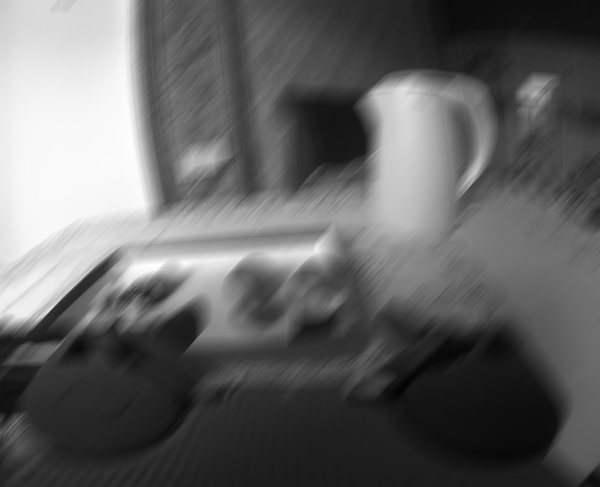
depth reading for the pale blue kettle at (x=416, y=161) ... 14 in
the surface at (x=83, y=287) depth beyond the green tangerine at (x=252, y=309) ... 2 in
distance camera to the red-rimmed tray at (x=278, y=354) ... 7 in
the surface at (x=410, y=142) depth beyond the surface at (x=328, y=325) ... 6 in
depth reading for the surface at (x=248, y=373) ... 8 in
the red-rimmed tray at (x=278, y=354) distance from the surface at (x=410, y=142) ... 12 in
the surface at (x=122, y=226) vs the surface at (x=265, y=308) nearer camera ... the surface at (x=265, y=308)
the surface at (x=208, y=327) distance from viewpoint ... 10 in
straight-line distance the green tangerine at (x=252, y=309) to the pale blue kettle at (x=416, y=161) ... 11 in
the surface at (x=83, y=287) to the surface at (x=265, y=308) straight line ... 10 in
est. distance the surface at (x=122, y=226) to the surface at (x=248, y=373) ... 24 in
